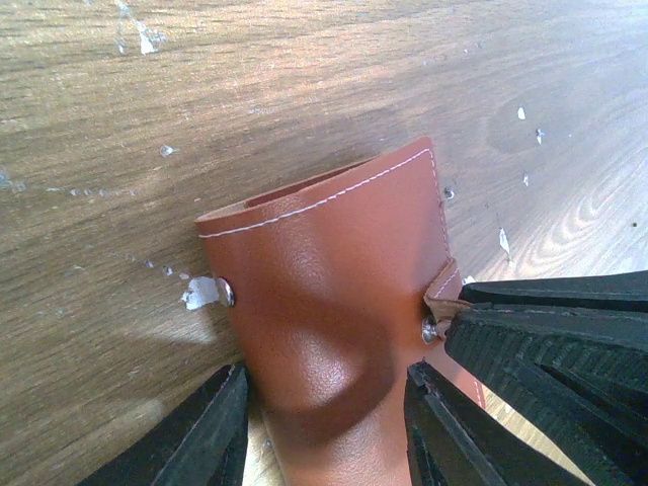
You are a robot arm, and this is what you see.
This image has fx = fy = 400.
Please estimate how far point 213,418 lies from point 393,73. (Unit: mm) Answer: 114 mm.
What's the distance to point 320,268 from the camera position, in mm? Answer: 85 mm.
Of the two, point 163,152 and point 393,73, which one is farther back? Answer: Point 393,73.
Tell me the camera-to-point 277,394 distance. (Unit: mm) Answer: 90 mm.
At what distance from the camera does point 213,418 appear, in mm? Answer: 72 mm.
